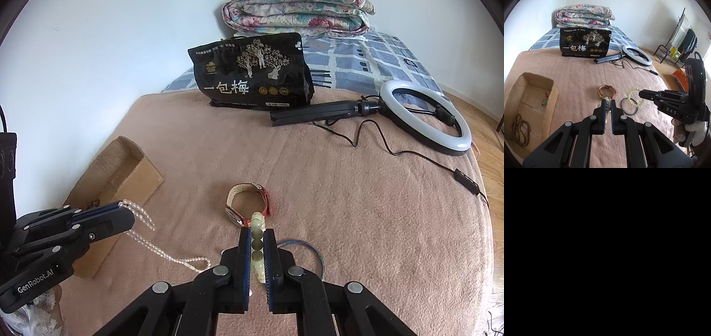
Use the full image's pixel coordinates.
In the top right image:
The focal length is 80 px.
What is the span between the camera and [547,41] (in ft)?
1.451

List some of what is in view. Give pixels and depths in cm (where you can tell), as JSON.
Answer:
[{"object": "black snack bag", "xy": [585, 42], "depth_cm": 32.4}, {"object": "open cardboard box", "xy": [555, 92], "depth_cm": 19.4}, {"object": "bracelet", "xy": [628, 96]}, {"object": "white pearl necklace", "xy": [608, 104]}, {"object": "red-brown strap", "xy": [607, 91], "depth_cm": 29.1}, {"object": "blue bangle", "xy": [629, 107]}]

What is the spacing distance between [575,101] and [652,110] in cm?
30.2

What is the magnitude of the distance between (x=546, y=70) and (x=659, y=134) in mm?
393

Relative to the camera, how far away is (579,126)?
0.069 meters

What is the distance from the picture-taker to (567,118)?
0.631 ft

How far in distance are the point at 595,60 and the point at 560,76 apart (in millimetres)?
171

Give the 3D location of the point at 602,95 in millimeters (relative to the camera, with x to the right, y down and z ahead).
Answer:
(-18, 47, 257)

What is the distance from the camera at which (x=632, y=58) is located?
18.66 inches

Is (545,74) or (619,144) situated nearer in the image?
(619,144)

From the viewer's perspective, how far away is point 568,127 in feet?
0.200

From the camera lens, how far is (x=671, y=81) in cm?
121.7

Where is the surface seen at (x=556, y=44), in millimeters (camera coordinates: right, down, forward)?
(-346, -249, 417)

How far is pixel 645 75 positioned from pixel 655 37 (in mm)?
1854

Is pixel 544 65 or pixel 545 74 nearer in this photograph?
pixel 545 74

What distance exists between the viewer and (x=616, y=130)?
67mm

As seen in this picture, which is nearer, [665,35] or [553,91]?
[553,91]

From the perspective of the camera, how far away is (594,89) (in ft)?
0.925
